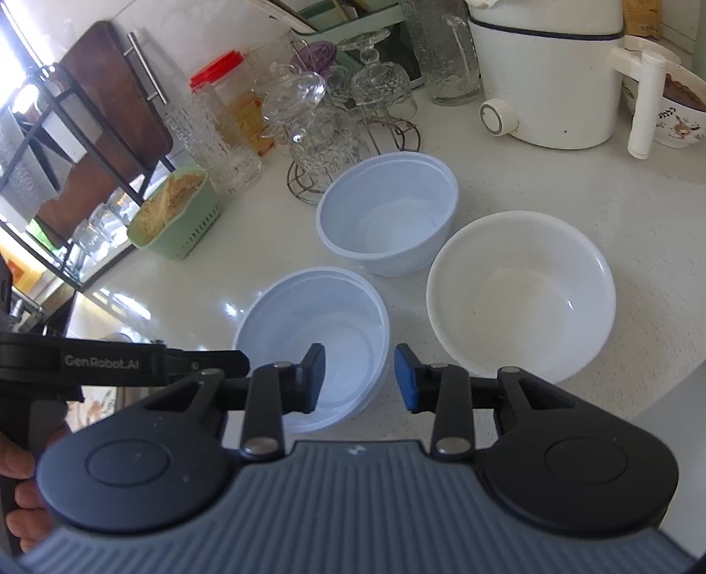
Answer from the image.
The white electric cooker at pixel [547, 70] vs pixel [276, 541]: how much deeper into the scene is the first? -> approximately 17.8 cm
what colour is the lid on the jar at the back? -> Red
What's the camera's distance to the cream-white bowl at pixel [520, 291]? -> approximately 22.1 cm
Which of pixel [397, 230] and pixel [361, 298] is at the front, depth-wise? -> pixel [361, 298]
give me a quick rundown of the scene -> A kitchen counter seen from behind a black two-jaw gripper, with three empty bowls in the middle. Glassware, a jar and a small basket sit towards the back left, next to a rack. A white pot-like appliance with a handle and a knob is at the back right.
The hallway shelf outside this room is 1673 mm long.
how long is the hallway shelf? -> 1673 mm
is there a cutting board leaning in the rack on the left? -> Yes, a dark brown one.
